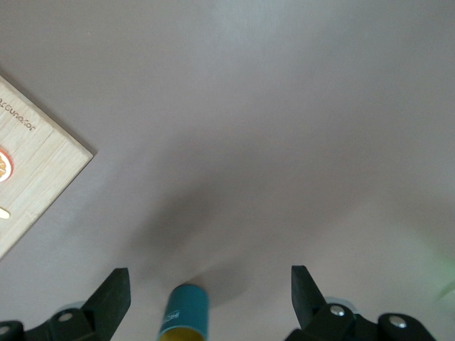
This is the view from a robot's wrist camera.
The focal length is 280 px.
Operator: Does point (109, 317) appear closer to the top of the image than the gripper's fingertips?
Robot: no
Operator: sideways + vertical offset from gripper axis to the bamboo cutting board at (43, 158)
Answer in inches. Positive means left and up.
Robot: [+10.6, +2.0]
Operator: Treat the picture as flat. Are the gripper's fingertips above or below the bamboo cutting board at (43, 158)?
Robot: below
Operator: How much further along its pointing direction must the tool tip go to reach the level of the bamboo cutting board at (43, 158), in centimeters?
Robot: 26.1
